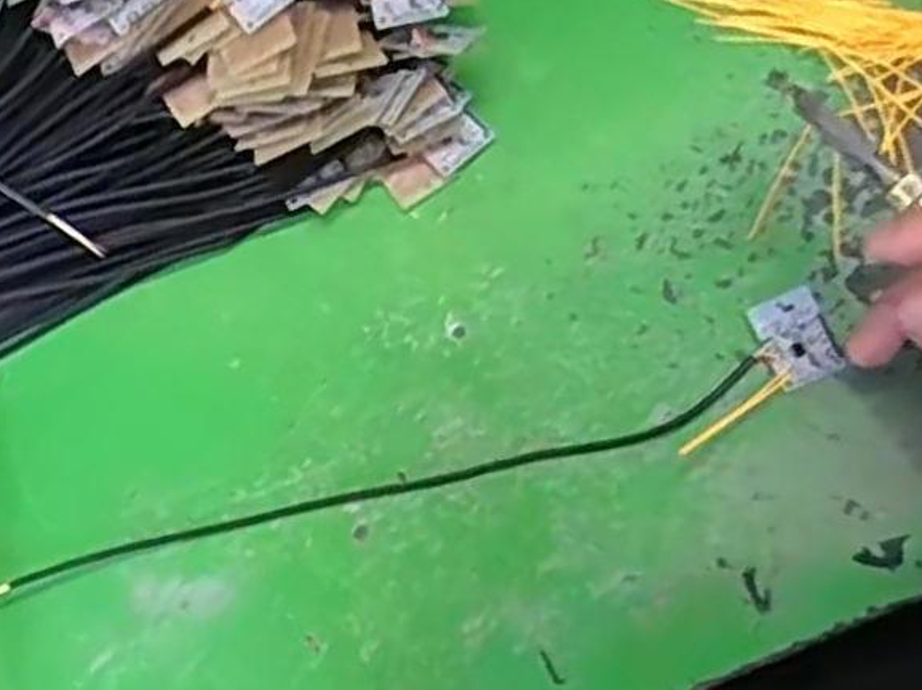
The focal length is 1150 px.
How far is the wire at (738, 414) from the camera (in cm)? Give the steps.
Endpoints: (682, 455), (788, 374)
Physical size ≈ 4.6 cm
Size in pixels = √((788 - 682)² + (455 - 374)²) = 133 px
Depth = focal length × physical size / size in pixels = 1150 × 4.6 / 133 = 39.8 cm
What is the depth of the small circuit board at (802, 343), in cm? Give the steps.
Endpoints: (777, 295), (818, 380)
Physical size ≈ 3.3 cm
Size in pixels = √((818 - 777)² + (380 - 295)²) = 94 px
Depth = focal length × physical size / size in pixels = 1150 × 3.3 / 94 = 40.4 cm
